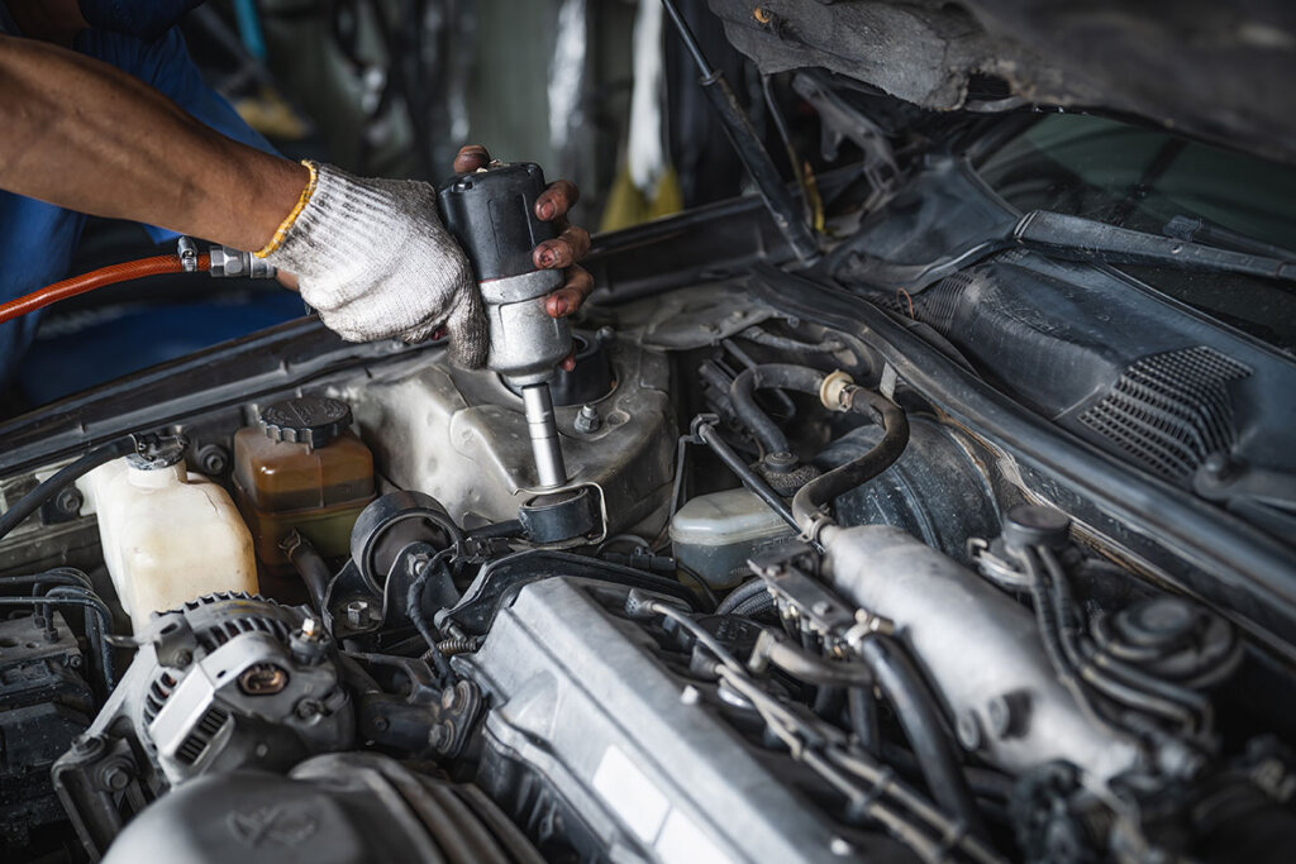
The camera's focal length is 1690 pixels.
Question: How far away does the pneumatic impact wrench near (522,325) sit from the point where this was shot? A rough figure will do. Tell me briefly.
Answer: Looks like 109 cm.

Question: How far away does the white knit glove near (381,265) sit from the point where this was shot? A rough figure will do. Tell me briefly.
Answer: Looks like 104 cm.

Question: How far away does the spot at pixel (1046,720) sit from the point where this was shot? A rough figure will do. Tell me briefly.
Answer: Looks like 84 cm.

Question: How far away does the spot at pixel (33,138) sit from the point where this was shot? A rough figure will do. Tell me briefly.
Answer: Looks like 96 cm.

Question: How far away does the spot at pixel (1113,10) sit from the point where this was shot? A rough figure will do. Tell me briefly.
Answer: Looks like 78 cm.

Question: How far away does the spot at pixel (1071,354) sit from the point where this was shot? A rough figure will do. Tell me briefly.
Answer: Looks like 103 cm.

